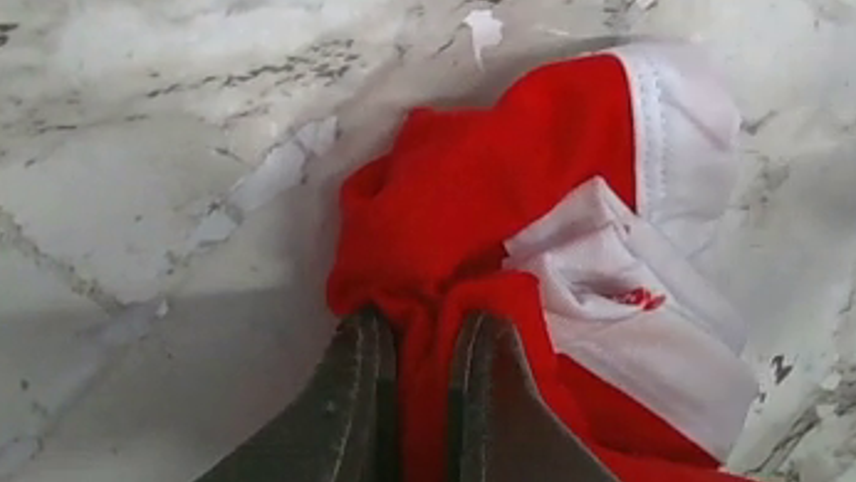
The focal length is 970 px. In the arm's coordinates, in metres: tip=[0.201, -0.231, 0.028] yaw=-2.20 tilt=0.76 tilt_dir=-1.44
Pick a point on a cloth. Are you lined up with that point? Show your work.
Cloth: pixel (552, 211)
Spot straight below the gripper: (376, 294)
Error right in the picture: about 0.027 m
Error up in the picture: about 0.014 m
Picture right, in the arm's axes = (cos(yaw), sin(yaw)) = (cos(-2.20), sin(-2.20)) = (-0.589, -0.808)
Picture up, in the arm's axes = (-sin(yaw), cos(yaw)) = (0.808, -0.589)
Move = error right * picture right + error up * picture up = 0.027 * (-0.589, -0.808) + 0.014 * (0.808, -0.589) = (-0.005, -0.030) m
New position = tip + move = (0.201, -0.231) + (-0.005, -0.030) = (0.196, -0.261) m
Length of the move = sqrt((-0.005)^2 + (-0.030)^2) = 0.030 m
Lined up (within 0.02 m)? 0.030 >= 0.02, so no
